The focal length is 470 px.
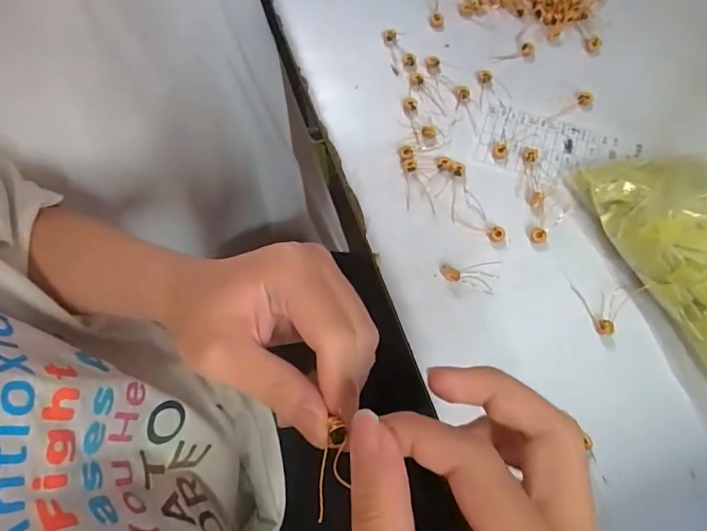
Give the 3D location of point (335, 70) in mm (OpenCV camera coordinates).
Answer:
(-16, -171, 413)

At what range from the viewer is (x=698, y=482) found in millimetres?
294

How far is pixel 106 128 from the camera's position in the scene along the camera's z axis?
0.391 metres

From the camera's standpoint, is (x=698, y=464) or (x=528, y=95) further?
(x=528, y=95)

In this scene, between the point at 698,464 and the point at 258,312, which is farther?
the point at 698,464

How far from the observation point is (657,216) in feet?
1.033

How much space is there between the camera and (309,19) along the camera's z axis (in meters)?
0.435

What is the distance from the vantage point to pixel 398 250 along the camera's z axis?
1.172ft

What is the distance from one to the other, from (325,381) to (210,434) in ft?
0.674

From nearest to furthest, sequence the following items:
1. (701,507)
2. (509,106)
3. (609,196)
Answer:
1. (701,507)
2. (609,196)
3. (509,106)

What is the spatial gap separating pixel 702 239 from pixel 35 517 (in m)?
0.396

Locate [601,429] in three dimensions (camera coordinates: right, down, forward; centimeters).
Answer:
(16.5, 10.9, 31.4)

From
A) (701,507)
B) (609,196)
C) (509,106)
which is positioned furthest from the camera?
(509,106)

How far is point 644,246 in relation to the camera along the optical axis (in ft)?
1.021

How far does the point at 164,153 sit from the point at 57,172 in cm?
8.8

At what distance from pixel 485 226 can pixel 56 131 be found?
0.340 meters

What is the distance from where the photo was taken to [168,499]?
29.7cm

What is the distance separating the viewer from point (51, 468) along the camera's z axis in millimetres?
223

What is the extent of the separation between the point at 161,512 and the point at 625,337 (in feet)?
1.055

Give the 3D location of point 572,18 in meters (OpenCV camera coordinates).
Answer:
(0.198, -0.224, 0.426)

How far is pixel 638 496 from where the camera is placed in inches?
11.62

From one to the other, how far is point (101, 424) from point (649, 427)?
338mm

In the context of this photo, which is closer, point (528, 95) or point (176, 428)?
point (176, 428)
